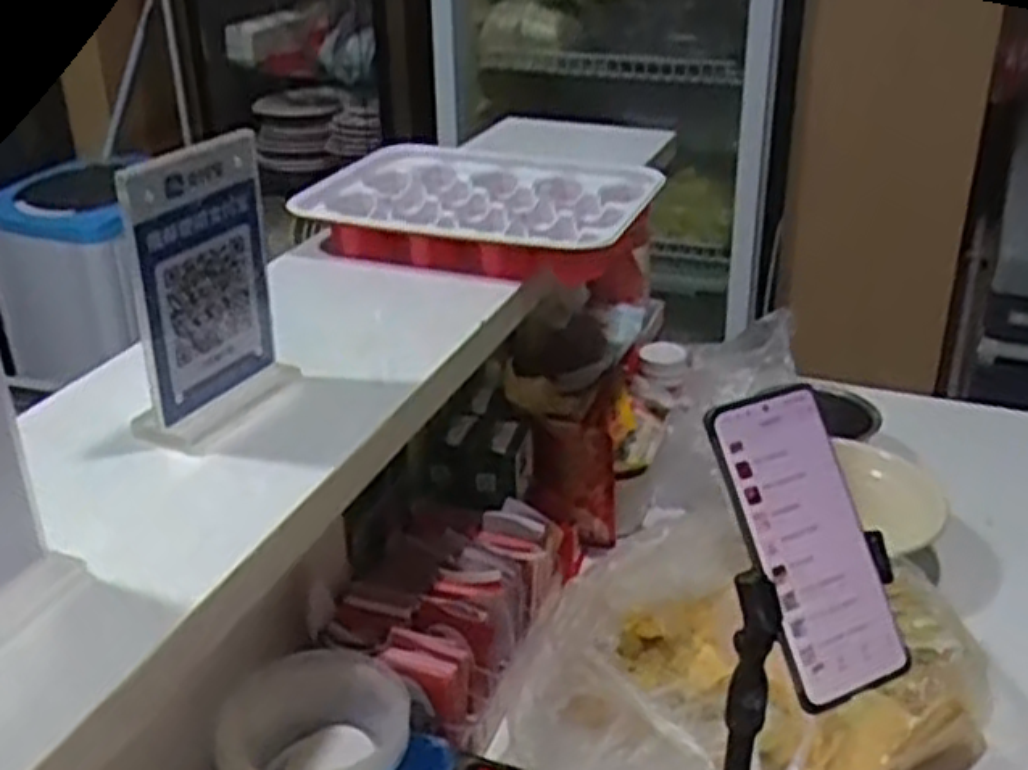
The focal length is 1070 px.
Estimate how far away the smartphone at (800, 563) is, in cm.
55.9
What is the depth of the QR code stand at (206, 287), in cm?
60.6
